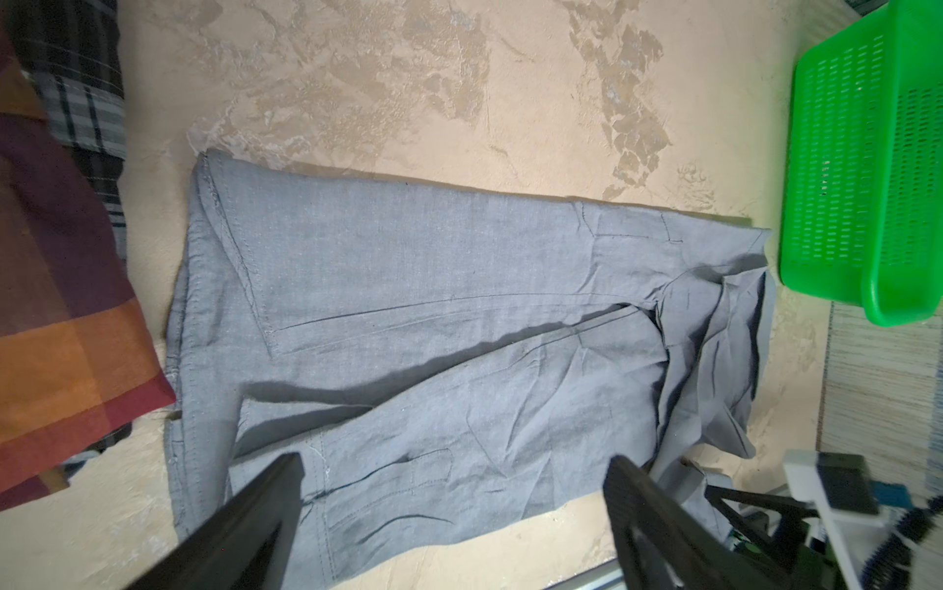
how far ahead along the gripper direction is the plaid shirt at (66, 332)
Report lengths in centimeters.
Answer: 5.0cm
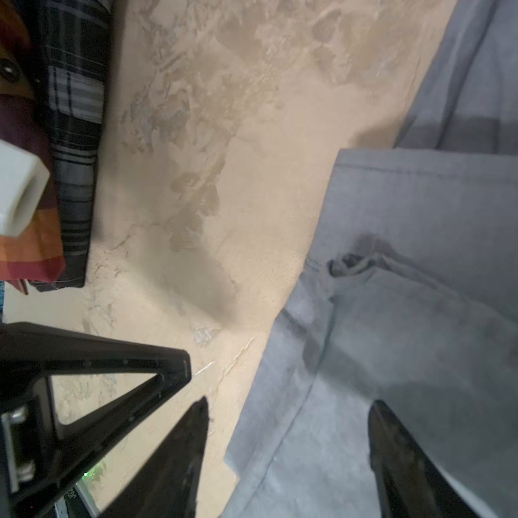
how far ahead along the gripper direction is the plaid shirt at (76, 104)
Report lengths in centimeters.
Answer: 18.1cm
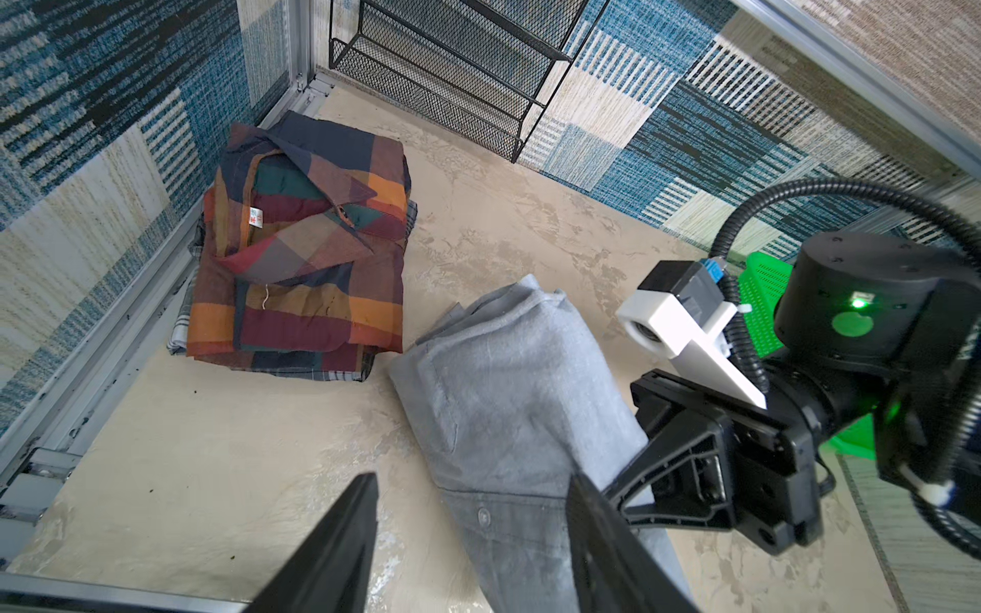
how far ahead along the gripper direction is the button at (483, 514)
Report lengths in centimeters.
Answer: 9.6cm
